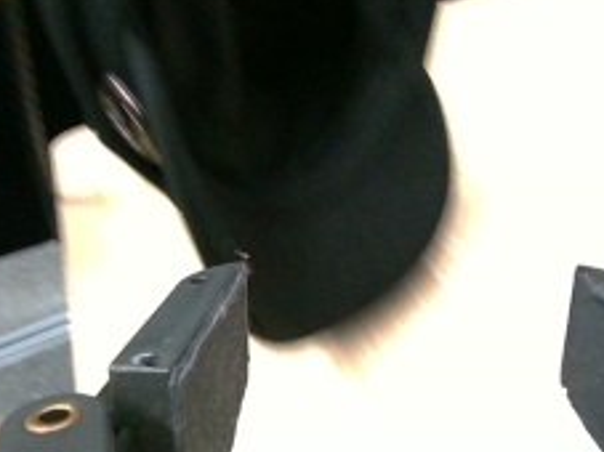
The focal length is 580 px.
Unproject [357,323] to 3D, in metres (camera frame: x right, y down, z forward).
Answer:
(0.030, 0.052, 0.302)

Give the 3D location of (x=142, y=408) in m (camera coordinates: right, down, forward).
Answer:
(-0.019, 0.021, 0.068)

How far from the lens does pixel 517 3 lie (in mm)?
559

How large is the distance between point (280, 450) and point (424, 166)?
0.166 metres

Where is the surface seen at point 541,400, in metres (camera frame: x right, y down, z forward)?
(0.106, 0.077, 0.244)

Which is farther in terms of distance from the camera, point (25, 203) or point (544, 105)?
point (25, 203)

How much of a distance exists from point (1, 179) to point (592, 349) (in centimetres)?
121.7

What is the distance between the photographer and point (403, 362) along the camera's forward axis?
0.276m

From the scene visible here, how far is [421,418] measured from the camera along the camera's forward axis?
0.251 meters

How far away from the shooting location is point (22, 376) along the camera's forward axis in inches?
46.92

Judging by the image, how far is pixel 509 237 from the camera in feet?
1.061

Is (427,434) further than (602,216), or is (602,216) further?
(602,216)

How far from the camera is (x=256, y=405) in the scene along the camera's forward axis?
0.276 m

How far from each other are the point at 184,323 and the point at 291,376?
214 millimetres

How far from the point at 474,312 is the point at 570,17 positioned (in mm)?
361

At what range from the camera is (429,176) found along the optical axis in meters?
0.315

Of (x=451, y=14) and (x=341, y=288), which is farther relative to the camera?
(x=451, y=14)

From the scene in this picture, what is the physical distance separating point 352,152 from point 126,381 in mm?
242

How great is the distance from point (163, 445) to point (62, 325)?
1.314 meters

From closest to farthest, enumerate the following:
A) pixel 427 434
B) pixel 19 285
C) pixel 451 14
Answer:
1. pixel 427 434
2. pixel 451 14
3. pixel 19 285

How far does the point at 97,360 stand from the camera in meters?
0.320

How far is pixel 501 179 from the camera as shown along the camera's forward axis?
1.196 ft

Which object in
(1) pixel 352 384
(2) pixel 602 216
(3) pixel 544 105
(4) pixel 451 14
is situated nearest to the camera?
(1) pixel 352 384
